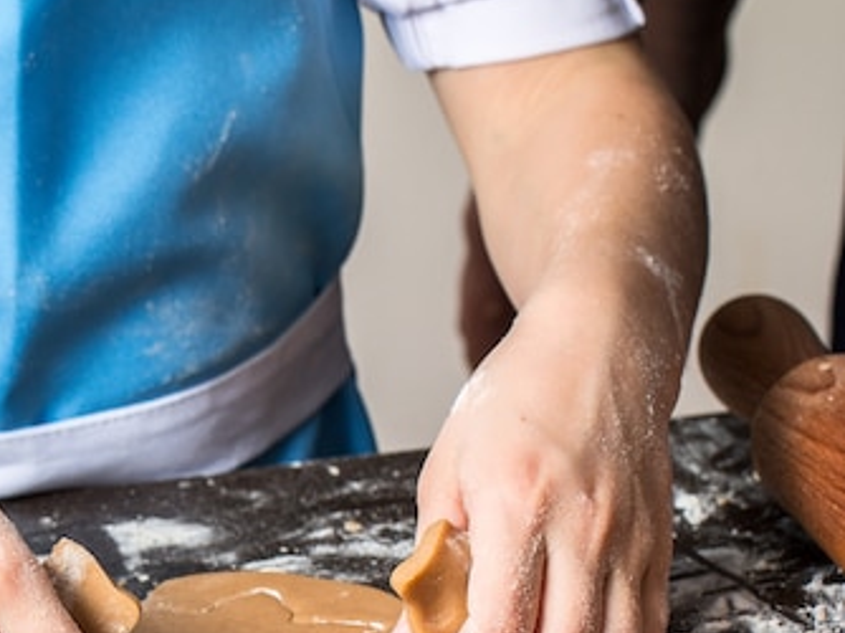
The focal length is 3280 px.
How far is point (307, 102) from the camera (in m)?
1.02
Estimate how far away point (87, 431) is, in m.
1.03
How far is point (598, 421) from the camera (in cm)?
90.6
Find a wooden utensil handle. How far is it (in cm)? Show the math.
Location: (752, 348)
Edges: (709, 386), (798, 312)
Span in the image = √((798 − 709)² + (386 − 312)²) = 116 px
Actual span ≈ 3.7 cm
Distance = focal length × actual span / span in the image = 3280 × 3.7 / 116 = 104.6 cm
